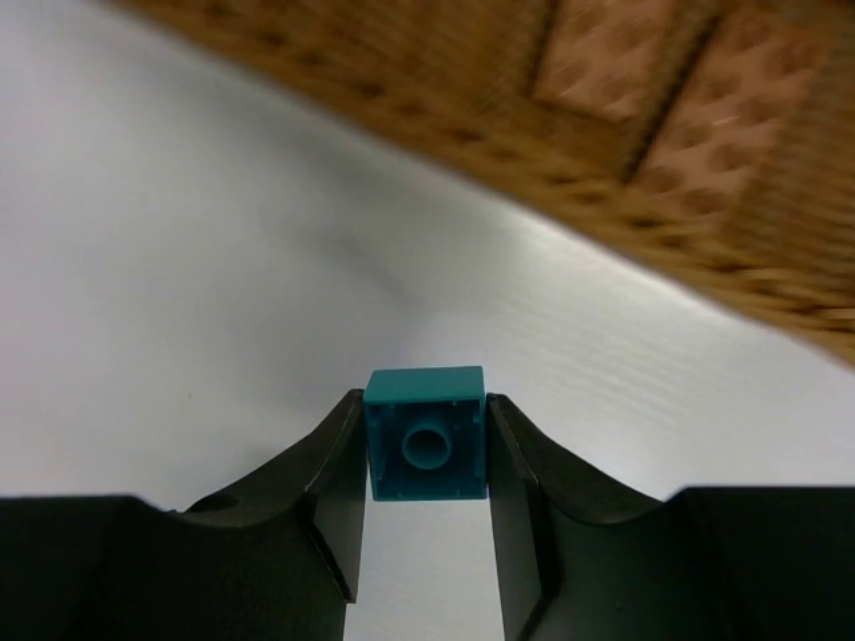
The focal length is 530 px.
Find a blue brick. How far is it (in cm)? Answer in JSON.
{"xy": [422, 413], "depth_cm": 13.3}
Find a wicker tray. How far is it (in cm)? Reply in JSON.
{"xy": [437, 74], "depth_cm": 18.2}
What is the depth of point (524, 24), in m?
0.177
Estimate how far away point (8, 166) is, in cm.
20.6
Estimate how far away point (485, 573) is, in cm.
24.3
